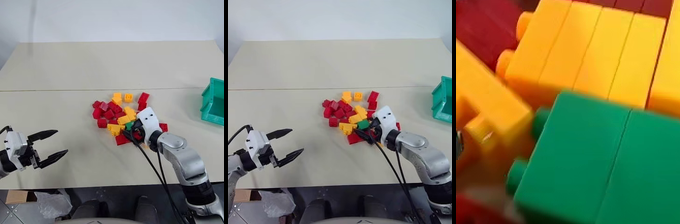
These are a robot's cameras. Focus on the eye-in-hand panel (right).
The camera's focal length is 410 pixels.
The yellow brick at (645, 53) lies at roughly eleven centimetres from the camera.
From the viewpoint of this photo, pixel (636, 12) is thirteen centimetres away.
Measured from the camera, pixel (582, 186) is nine centimetres away.
Checking pixel (667, 10) against pixel (609, 142), the farther from the camera turns out to be pixel (667, 10).
The camera is separated from pixel (514, 217) by eleven centimetres.
Pixel (640, 163) and the yellow brick at (645, 53) sit about three centimetres from each other.
Measured from the camera, pixel (640, 163) is nine centimetres away.
